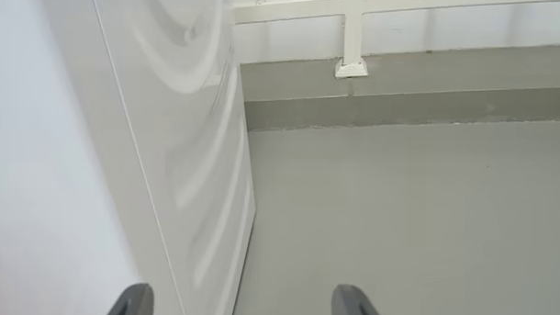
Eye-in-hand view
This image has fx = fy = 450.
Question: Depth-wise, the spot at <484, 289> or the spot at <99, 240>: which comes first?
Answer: That's the spot at <99, 240>.

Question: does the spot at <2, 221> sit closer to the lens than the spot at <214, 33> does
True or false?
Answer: true

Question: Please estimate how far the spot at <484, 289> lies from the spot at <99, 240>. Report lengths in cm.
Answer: Estimated: 51.3 cm.

